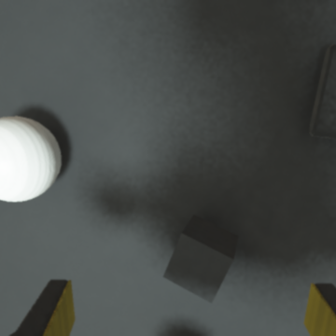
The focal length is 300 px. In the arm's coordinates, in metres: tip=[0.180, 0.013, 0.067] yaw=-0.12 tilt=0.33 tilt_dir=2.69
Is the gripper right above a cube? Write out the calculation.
Cube: pixel (202, 257)
Spot straight below the gripper: (204, 263)
Error right in the picture: about -0.001 m
Error up in the picture: about 0.002 m
Picture right, in the arm's axes = (cos(yaw), sin(yaw)) = (cos(-0.12), sin(-0.12)) = (0.993, -0.120)
Picture up, in the arm's axes = (-sin(yaw), cos(yaw)) = (0.120, 0.993)
Move = error right * picture right + error up * picture up = -0.001 * (0.993, -0.120) + 0.002 * (0.120, 0.993) = (-0.001, 0.002) m
Target = tip + move = (0.180, 0.013) + (-0.001, 0.002) = (0.179, 0.015) m
Distance to move = sqrt((-0.001)^2 + 0.002^2) = 0.002 m
Lined up (within 0.02 m)? 0.002 < 0.02, so yes
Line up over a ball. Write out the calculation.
Ball: pixel (14, 159)
Spot straight below the gripper: (204, 263)
Error right in the picture: about -0.095 m
Error up in the picture: about 0.048 m
Picture right, in the arm's axes = (cos(yaw), sin(yaw)) = (cos(-0.12), sin(-0.12)) = (0.993, -0.120)
Picture up, in the arm's axes = (-sin(yaw), cos(yaw)) = (0.120, 0.993)
Move = error right * picture right + error up * picture up = -0.095 * (0.993, -0.120) + 0.048 * (0.120, 0.993) = (-0.089, 0.059) m
Target = tip + move = (0.180, 0.013) + (-0.089, 0.059) = (0.091, 0.072) m
Distance to move = sqrt((-0.089)^2 + 0.059^2) = 0.107 m
Lined up before the move (within 0.02 m)? 0.107 >= 0.02, so no
